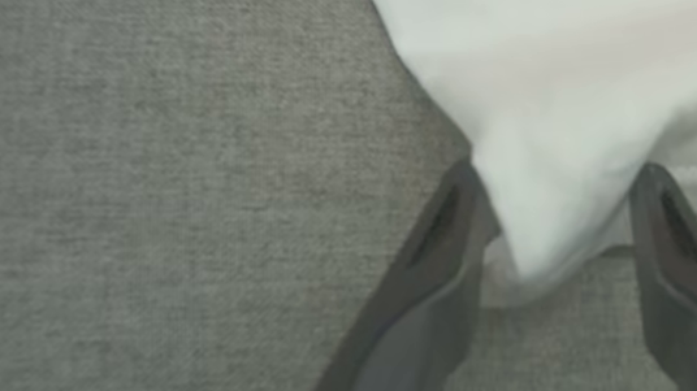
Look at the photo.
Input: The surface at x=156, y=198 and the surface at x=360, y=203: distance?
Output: ~3.3 centimetres.
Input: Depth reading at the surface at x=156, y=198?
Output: ~11.9 centimetres.
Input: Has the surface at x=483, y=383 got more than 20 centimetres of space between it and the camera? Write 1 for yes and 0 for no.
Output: 0
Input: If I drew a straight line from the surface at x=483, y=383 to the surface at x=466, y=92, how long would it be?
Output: ~5.1 centimetres.
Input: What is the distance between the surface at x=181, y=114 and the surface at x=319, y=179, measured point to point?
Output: ~2.6 centimetres.
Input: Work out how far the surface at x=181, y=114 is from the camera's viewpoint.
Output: ~12.3 centimetres.
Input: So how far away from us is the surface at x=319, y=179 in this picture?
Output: ~11.8 centimetres.
